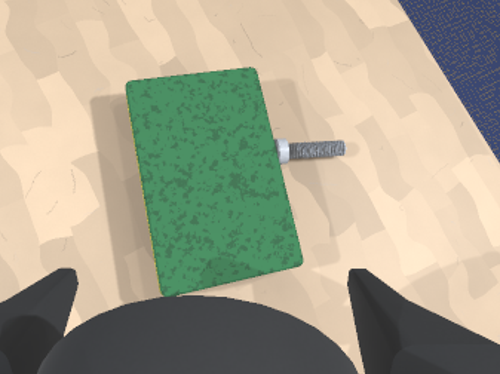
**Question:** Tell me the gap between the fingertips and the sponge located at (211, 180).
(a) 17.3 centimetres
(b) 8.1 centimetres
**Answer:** b

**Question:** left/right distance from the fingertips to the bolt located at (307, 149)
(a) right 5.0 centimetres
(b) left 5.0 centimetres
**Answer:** a

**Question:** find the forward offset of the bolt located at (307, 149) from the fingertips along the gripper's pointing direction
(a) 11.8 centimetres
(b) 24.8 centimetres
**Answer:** a

